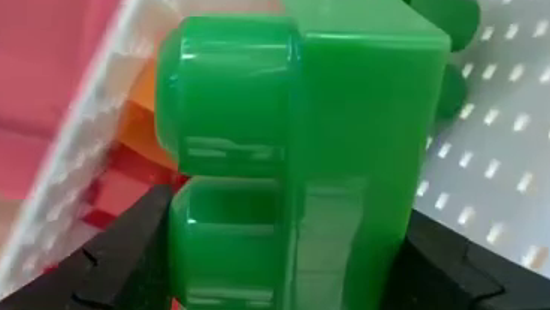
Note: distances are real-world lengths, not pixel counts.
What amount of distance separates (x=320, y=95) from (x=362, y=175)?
0.01 m

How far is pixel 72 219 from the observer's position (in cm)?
19.6

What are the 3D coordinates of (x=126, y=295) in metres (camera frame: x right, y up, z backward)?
(-0.020, -0.018, -0.063)

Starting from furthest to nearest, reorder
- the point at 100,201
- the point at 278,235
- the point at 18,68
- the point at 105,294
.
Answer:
the point at 18,68, the point at 100,201, the point at 278,235, the point at 105,294

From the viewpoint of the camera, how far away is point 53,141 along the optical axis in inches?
9.47

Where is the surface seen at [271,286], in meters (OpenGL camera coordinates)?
(-0.001, -0.022, -0.085)

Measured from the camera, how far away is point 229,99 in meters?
0.07

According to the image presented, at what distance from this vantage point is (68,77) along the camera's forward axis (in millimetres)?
236

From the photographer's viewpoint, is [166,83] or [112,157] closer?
[166,83]

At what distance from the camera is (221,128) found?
7.3 cm

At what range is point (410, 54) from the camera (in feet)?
0.22

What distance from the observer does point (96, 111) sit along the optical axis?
13.5 centimetres

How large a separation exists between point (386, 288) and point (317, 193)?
0.02m

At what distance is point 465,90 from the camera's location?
0.24m

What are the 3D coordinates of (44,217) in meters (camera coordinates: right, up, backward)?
(-0.068, -0.019, -0.138)

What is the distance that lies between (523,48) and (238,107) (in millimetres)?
182

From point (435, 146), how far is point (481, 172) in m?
0.04

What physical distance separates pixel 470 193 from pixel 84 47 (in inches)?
7.39

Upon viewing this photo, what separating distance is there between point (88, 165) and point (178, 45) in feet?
0.37

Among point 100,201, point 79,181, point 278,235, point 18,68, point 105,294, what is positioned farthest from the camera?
point 18,68

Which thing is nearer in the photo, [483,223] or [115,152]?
[483,223]

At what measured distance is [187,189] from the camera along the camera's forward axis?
8.5cm
